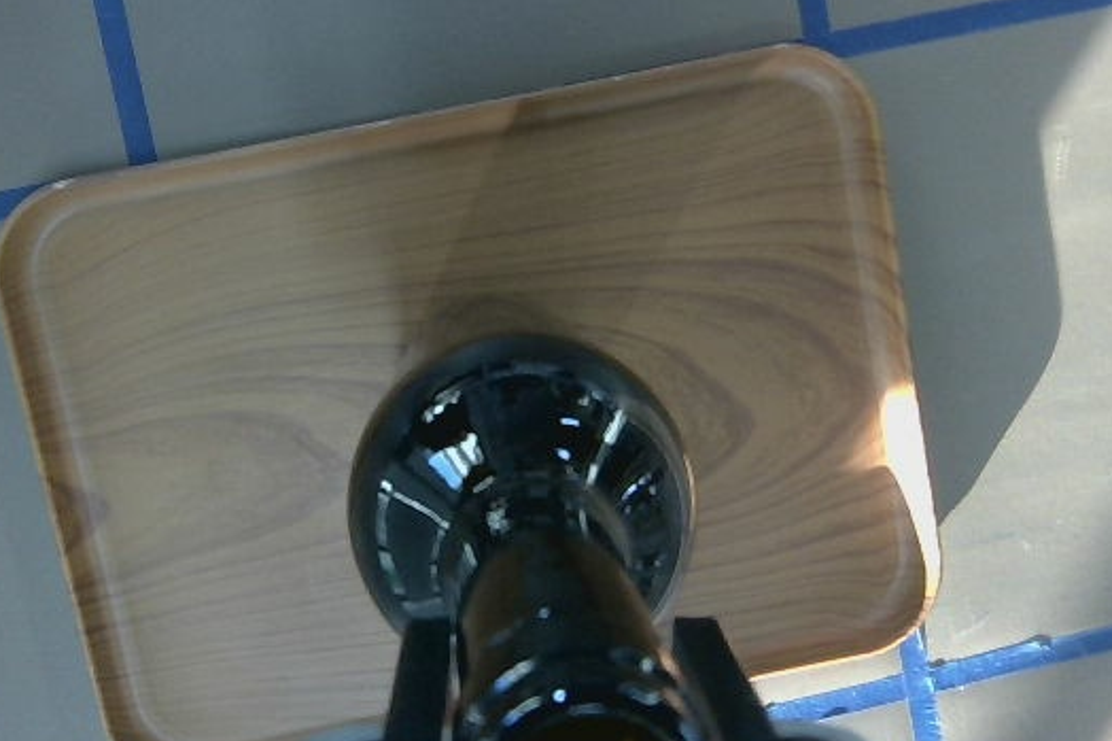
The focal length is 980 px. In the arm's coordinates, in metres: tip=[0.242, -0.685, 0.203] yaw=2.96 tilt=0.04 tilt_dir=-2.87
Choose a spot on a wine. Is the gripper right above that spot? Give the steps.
Wine: at (523, 451)
Where the gripper would land: (502, 433)
Gap right in the image ~ -0.003 m
Gap up in the image ~ 0.030 m
Image right, in the arm's axes = (cos(yaw), sin(yaw)) = (cos(2.96), sin(2.96)) = (-0.984, 0.181)
Image up, in the arm's axes = (-sin(yaw), cos(yaw)) = (-0.181, -0.984)
Move = gap right * image right + gap up * image up = -0.003 * (-0.984, 0.181) + 0.030 * (-0.181, -0.984) = (-0.002, -0.030) m
Target = tip + move = (0.242, -0.685) + (-0.002, -0.030) = (0.240, -0.715) m
Distance to move = sqrt((-0.002)**2 + (-0.030)**2) = 0.030 m
Lined up (within 0.02 m)? 0.030 >= 0.02, so no
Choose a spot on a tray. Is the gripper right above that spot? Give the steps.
Tray: at (228, 345)
Where the gripper would land: (502, 433)
Gap right in the image ~ -0.099 m
Gap up in the image ~ 0.034 m
Image right, in the arm's axes = (cos(yaw), sin(yaw)) = (cos(2.96), sin(2.96)) = (-0.984, 0.181)
Image up, in the arm's axes = (-sin(yaw), cos(yaw)) = (-0.181, -0.984)
Move = gap right * image right + gap up * image up = -0.099 * (-0.984, 0.181) + 0.034 * (-0.181, -0.984) = (0.091, -0.051) m
Target = tip + move = (0.242, -0.685) + (0.091, -0.051) = (0.333, -0.736) m
Distance to move = sqrt(0.091**2 + (-0.051)**2) = 0.104 m
Lined up (within 0.02 m)? 0.104 >= 0.02, so no
